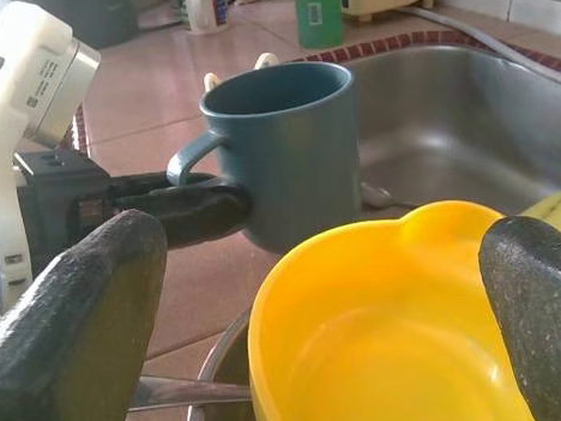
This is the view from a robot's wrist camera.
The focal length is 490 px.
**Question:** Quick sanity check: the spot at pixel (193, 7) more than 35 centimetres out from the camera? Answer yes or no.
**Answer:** Yes

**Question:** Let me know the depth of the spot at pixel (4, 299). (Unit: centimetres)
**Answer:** Around 17.7 centimetres

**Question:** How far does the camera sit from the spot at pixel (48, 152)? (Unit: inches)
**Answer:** Around 7.9 inches

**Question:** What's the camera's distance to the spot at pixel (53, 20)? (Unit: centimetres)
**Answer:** Around 16.9 centimetres

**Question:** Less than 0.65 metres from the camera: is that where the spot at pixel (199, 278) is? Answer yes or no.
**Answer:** Yes

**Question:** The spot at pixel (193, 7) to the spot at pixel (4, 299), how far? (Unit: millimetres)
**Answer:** Around 663 millimetres

